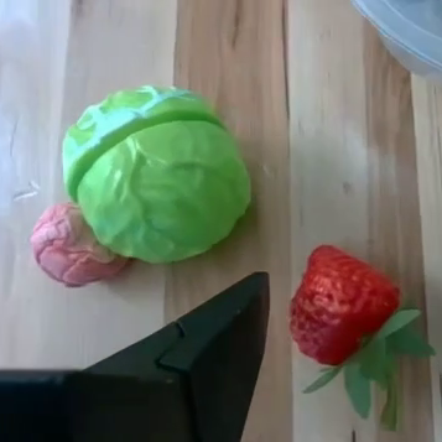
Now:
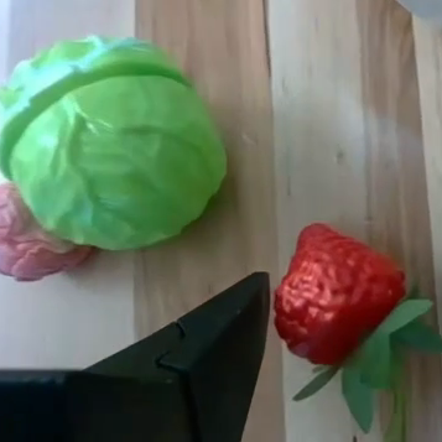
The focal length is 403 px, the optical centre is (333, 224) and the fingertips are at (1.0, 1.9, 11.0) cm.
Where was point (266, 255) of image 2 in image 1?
[280, 270]
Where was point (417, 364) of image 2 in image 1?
[408, 365]
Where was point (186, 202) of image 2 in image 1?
[217, 224]
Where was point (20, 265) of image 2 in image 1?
[70, 272]
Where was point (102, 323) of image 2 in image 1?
[134, 326]
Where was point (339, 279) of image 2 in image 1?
[345, 292]
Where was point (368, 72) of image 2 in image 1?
[372, 116]
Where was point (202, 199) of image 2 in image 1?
[230, 222]
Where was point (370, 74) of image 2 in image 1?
[374, 119]
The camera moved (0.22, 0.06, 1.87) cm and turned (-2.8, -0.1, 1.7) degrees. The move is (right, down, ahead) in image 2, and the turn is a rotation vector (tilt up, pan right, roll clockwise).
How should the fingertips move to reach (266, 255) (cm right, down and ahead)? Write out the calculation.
Same point in image 1: (280, 270)
Lens distortion: small
Corrected for the turn = (280, 270) rotated by (2.8, 0.1, -1.7) degrees = (282, 252)
Disparity in x = 282 − 266 = 16 px
Pixels from centre = 282 − 333 = -51 px
Depth = (focal length × move right − pixels from centre × move ahead) ÷ disparity = (403 × 0.22 − (-51) × 1.87) ÷ 16 = (88.66 − (-95.37)) ÷ 16 = 184.03 ÷ 16 = 11.5 cm
Right of the camera = (x − centre x) × depth ÷ focal length = (266 − 333) × 11.5 ÷ 403 = -1.9 cm
Down from the camera = (y − centre y) × depth ÷ focal length = (255 − 224) × 11.5 ÷ 403 = 0.9 cm
Offset = (right, down, depth) − fingertips = (-1.9, 0.9, 11.5) − (1.0, 1.9, 11.0) = (-2.9, -1.0, 0.5) cm
Would closing now pinch that exact spot? maybe
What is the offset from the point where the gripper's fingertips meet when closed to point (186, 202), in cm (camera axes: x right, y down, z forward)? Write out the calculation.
Same point in image 1: (217, 224)
Lens distortion: small
Corrected for the turn = (217, 224) rotated by (2.8, 0.1, -1.7) degrees = (217, 208)
Disparity in x = 217 − 186 = 31 px
Pixels from centre = 217 − 333 = -116 px
Depth = (focal length × move right − pixels from centre × move ahead) ÷ disparity = (403 × 0.22 − (-116) × 1.87) ÷ 31 = (88.66 − (-216.92)) ÷ 31 = 305.58 ÷ 31 = 9.9 cm
Right of the camera = (x − centre x) × depth ÷ focal length = (186 − 333) × 9.9 ÷ 403 = -3.6 cm
Down from the camera = (y − centre y) × depth ÷ focal length = (202 − 224) × 9.9 ÷ 403 = -0.5 cm
Offset = (right, down, depth) − fingertips = (-3.6, -0.5, 9.9) − (1.0, 1.9, 11.0) = (-4.6, -2.4, -1.1) cm
Would closing now pinch that exact spot? no
